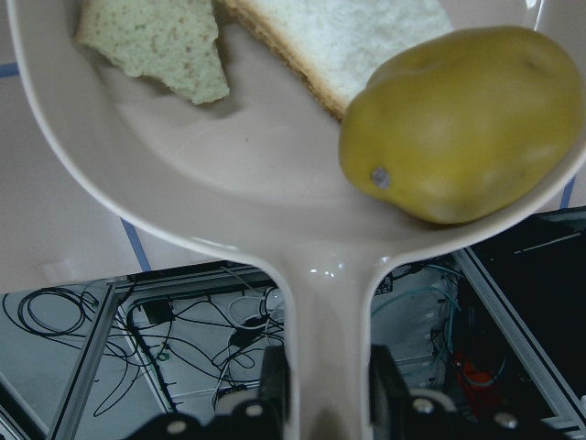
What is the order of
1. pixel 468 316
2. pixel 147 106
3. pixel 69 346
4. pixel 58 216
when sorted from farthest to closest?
1. pixel 69 346
2. pixel 468 316
3. pixel 58 216
4. pixel 147 106

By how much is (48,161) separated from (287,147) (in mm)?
296

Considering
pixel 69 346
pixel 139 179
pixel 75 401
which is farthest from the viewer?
pixel 69 346

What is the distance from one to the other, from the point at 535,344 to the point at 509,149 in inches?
43.31

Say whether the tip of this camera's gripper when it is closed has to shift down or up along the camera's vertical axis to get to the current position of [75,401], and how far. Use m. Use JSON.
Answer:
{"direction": "down", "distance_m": 0.382}

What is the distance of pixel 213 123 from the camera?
19.6 cm

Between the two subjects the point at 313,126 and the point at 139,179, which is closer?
the point at 139,179

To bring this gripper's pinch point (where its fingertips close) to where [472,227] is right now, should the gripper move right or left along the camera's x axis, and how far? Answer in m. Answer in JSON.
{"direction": "right", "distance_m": 0.049}

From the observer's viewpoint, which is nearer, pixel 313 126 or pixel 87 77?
pixel 87 77

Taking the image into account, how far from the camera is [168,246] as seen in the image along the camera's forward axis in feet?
1.491

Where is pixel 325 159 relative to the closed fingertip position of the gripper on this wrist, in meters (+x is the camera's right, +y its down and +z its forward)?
(0.002, -0.086, 0.038)

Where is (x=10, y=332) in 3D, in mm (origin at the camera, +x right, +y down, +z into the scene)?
(-1029, 406, 1532)

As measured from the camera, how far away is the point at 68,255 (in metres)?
0.449

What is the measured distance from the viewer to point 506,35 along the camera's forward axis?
5.04 inches

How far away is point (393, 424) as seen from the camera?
0.118 m

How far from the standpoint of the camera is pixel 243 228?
16.3 centimetres

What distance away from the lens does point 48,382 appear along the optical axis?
66.90 inches

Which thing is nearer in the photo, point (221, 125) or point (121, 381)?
point (221, 125)

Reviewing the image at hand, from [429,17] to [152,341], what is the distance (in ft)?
4.910

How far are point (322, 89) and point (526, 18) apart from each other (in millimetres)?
108

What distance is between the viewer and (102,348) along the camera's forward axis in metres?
1.189

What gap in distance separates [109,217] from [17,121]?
0.383ft

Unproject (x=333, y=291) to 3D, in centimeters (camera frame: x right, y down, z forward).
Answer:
(1.3, 2.4, 14.1)

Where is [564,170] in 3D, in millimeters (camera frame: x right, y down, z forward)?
(88, -16, 139)

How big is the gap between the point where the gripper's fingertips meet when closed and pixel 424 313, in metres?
1.498

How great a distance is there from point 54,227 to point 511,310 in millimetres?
1094

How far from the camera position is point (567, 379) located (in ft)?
3.103
